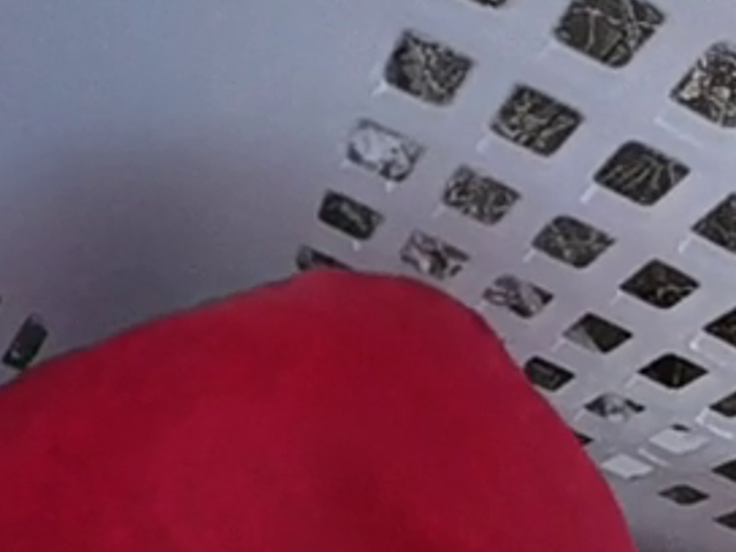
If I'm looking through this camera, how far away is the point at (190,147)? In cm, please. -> 9.1
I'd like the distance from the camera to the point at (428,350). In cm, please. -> 8.0
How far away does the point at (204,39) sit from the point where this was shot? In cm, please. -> 7.7
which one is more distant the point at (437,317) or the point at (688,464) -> point at (688,464)
